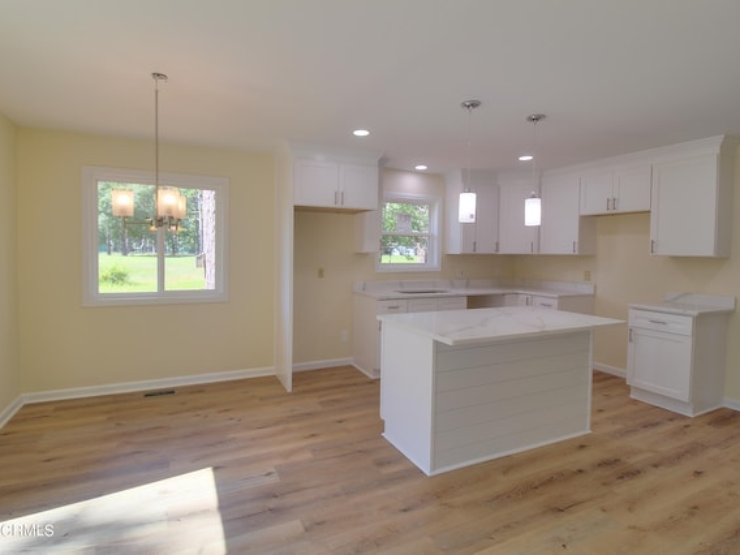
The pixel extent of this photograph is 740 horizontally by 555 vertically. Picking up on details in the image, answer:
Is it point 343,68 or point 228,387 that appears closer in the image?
point 343,68

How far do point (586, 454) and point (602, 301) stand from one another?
8.43 feet

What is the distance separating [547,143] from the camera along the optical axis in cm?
395

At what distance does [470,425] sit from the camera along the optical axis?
108 inches

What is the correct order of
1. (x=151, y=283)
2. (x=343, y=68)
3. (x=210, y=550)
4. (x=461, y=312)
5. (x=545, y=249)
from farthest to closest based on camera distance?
1. (x=545, y=249)
2. (x=151, y=283)
3. (x=461, y=312)
4. (x=343, y=68)
5. (x=210, y=550)

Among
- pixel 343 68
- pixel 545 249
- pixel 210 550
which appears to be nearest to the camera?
pixel 210 550

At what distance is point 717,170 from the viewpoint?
3.70m

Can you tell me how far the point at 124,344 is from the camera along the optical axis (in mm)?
3915

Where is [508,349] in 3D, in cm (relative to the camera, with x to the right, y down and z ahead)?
(95, 50, 284)

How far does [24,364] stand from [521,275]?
5979 mm

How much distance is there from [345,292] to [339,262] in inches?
14.9

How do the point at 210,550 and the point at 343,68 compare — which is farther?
the point at 343,68

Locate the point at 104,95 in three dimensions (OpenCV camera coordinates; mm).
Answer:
(-1843, -1262, 2767)

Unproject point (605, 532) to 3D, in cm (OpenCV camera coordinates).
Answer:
(120, 130, 212)

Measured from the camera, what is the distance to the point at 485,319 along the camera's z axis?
2.97 m

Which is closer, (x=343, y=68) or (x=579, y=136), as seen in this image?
(x=343, y=68)

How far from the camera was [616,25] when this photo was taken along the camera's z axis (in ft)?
6.40

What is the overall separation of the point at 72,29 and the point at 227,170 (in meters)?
2.31

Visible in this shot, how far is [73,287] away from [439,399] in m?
3.45

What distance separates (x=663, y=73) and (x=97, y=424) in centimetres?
464

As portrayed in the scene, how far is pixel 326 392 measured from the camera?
4.06 meters

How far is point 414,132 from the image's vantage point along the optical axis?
3598mm

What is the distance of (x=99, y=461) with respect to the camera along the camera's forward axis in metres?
2.65
